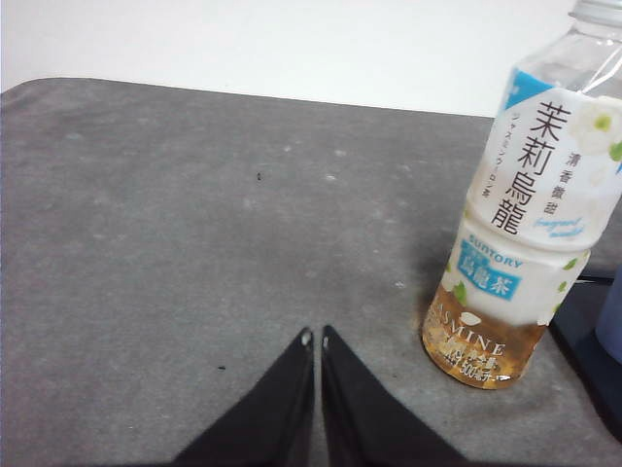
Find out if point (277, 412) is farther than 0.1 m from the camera No
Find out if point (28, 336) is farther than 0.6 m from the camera No
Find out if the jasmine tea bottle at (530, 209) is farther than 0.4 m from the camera No
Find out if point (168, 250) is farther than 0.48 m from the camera No
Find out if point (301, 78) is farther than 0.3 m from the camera Yes
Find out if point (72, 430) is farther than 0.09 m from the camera Yes
